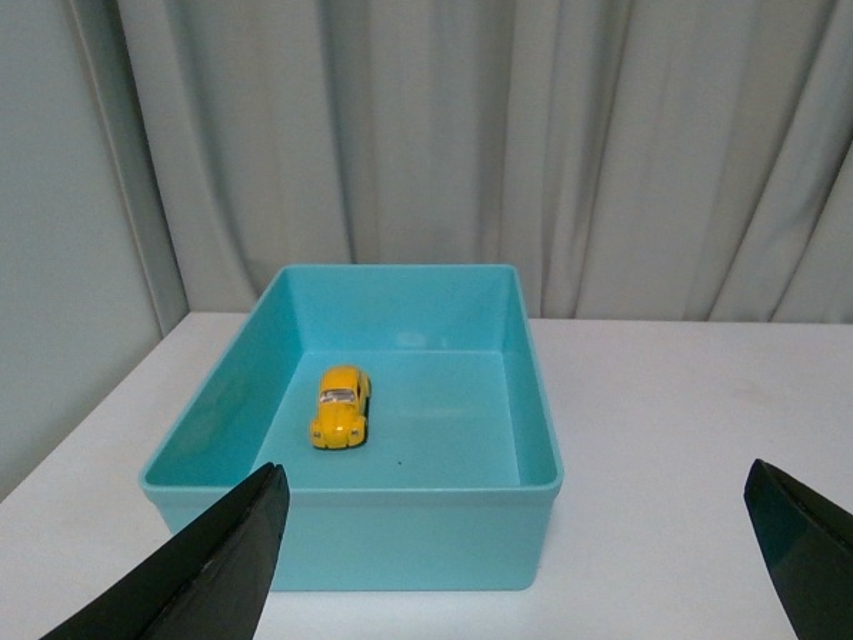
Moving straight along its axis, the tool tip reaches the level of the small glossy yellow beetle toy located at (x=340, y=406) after thirty-one centimetres.
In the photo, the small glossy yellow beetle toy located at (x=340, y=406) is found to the left of the gripper.
